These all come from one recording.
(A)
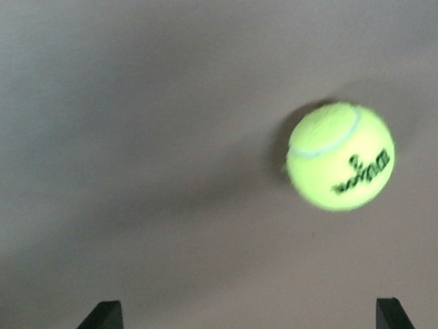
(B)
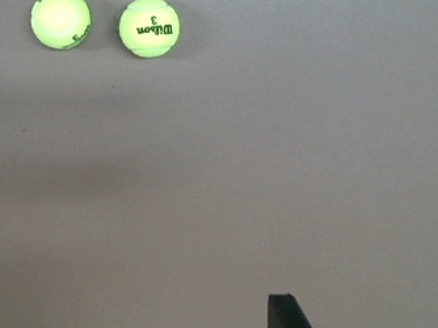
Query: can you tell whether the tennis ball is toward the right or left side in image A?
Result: Right
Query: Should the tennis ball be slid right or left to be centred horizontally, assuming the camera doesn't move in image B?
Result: Right
